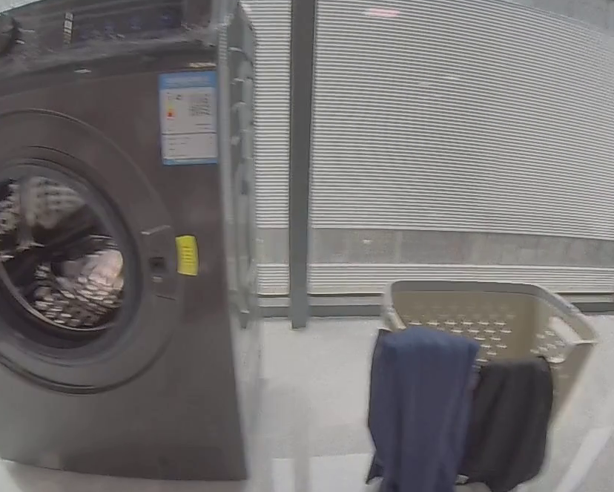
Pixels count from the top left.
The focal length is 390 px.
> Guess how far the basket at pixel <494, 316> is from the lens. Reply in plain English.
0.79 meters from the camera.
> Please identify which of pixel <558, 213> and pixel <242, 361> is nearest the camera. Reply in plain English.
That's pixel <242, 361>.
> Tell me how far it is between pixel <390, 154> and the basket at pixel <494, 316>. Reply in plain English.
0.69 meters or so.
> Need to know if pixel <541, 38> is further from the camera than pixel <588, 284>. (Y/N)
N
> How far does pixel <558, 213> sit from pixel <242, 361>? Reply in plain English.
Close to 1.38 meters.
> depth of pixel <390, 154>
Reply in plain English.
Depth: 1.28 meters.
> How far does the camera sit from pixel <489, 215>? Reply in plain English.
It's about 1.36 meters away.
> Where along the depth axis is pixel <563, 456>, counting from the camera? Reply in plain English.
The depth is 0.70 meters.
